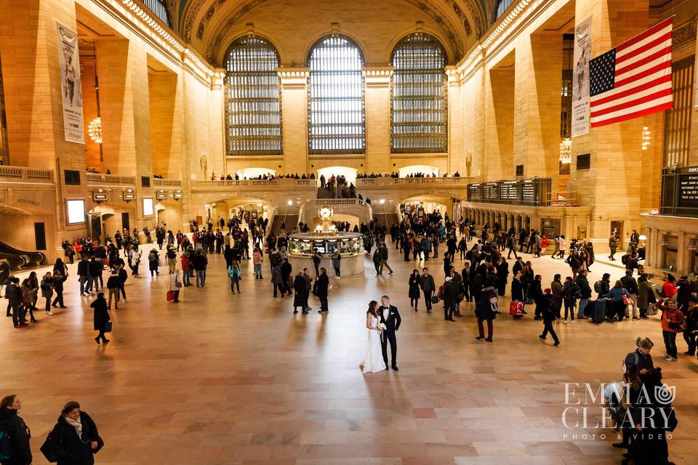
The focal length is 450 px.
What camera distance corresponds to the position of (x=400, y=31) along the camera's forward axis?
136 feet

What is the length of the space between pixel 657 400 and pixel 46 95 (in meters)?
22.9

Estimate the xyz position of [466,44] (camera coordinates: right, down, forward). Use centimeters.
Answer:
(1004, -1607, 3816)

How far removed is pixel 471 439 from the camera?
5.15 m

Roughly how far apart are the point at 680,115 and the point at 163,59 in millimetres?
31506

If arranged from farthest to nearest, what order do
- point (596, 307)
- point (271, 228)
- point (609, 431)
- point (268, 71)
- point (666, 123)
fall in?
point (268, 71)
point (271, 228)
point (666, 123)
point (596, 307)
point (609, 431)

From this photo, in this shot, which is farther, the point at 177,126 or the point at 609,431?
the point at 177,126

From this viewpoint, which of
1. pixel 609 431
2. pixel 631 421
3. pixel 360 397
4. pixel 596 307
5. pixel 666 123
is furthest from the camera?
pixel 666 123

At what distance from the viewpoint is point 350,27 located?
41.5 meters

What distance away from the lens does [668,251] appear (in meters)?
12.9

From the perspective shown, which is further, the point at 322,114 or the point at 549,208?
the point at 322,114

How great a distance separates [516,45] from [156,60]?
23.3 m

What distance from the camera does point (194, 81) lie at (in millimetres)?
36625

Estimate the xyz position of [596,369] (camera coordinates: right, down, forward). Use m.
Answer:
(3.95, 2.19, 7.12)

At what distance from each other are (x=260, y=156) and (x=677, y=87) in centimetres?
3256

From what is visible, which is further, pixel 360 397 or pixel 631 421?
pixel 360 397

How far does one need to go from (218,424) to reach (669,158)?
2681cm

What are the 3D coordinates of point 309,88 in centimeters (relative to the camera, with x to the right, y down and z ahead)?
(-381, -1386, 4288)

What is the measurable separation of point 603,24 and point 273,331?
60.1ft

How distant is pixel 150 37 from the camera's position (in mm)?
28453

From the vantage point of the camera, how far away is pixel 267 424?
18.1ft

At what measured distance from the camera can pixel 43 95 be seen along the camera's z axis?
750 inches

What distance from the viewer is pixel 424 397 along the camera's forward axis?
620cm
